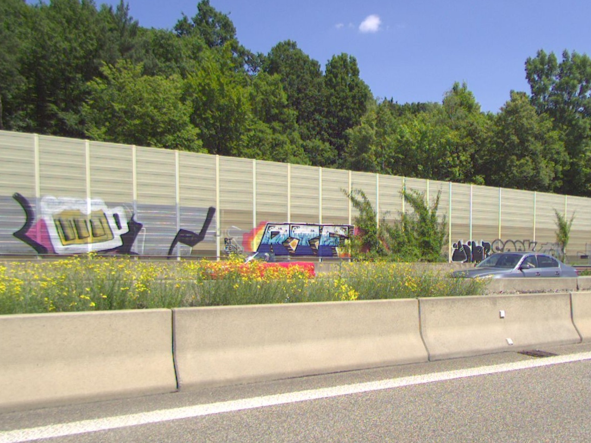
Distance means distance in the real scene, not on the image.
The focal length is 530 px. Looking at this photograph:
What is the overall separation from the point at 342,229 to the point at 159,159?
1094cm

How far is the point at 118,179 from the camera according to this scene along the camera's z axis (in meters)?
24.8

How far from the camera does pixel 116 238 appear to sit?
2473cm

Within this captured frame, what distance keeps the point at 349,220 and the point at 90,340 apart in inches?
1028

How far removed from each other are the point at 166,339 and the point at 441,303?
158 inches

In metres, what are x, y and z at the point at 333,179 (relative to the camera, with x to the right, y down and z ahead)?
(2.18, -2.26, 30.50)

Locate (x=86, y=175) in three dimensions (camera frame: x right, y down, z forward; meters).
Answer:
(-9.20, -1.92, 24.11)

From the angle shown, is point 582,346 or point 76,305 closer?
point 76,305

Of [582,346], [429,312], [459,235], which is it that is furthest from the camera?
[459,235]

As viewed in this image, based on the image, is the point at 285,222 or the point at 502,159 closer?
the point at 285,222

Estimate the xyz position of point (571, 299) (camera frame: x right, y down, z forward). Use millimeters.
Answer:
(4884, 1323, 9230)

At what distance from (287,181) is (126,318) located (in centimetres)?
2370

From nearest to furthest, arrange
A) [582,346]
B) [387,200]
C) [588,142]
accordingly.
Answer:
1. [582,346]
2. [387,200]
3. [588,142]

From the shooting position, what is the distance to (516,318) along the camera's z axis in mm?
8458

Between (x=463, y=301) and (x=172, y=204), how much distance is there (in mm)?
20004

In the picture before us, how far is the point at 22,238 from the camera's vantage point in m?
23.0

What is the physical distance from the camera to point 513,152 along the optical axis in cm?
4391

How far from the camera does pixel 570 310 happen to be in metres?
9.17

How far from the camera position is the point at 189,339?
5805 mm

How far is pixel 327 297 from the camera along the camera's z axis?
757cm

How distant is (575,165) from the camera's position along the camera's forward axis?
4635cm

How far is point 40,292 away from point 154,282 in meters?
1.46

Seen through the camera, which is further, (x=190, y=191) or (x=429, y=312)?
(x=190, y=191)
